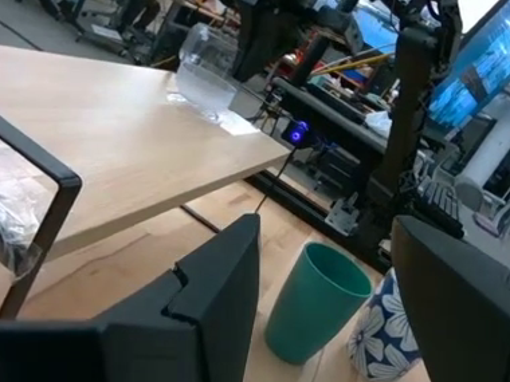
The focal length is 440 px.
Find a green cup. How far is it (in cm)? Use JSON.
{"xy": [325, 292], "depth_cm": 40.2}
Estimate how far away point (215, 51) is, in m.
0.444
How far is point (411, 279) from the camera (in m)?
0.091
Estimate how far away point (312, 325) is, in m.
0.414
